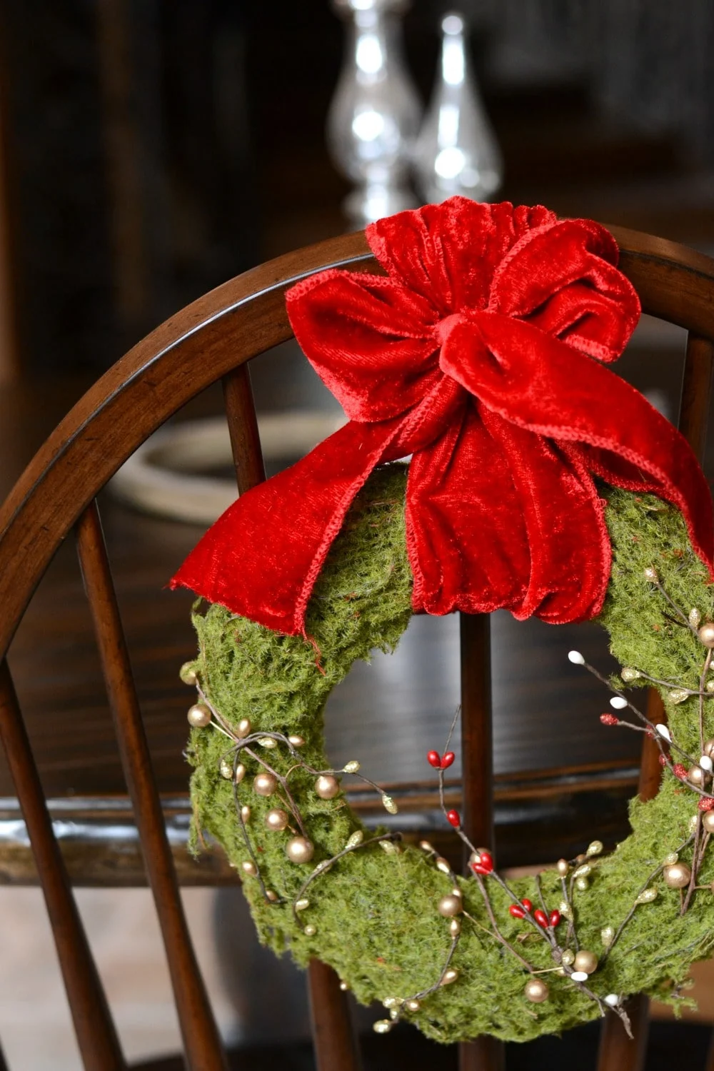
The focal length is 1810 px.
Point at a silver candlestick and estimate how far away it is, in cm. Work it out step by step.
Pixel: (457, 128)
Edges: (453, 13), (459, 193)
Apparent span = √((459 − 453)² + (193 − 13)²) = 180 px
True span ≈ 16.6 cm
Distance = focal length × true span / apparent span = 1810 × 16.6 / 180 = 166.9 cm
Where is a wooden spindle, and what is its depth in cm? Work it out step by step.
Pixel: (243, 428)
Edges: (235, 368), (250, 488)
Apparent span = √((250 − 235)² + (488 − 368)²) = 121 px
True span ≈ 5.0 cm
Distance = focal length × true span / apparent span = 1810 × 5.0 / 121 = 74.8 cm
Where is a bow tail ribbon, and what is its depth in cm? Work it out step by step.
Pixel: (286, 529)
Edges: (220, 602), (390, 420)
Apparent span = √((390 − 220)² + (602 − 420)²) = 249 px
True span ≈ 10.0 cm
Distance = focal length × true span / apparent span = 1810 × 10.0 / 249 = 72.7 cm
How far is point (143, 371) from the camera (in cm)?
72.7
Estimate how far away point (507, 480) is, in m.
0.73
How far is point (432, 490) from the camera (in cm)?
72.8
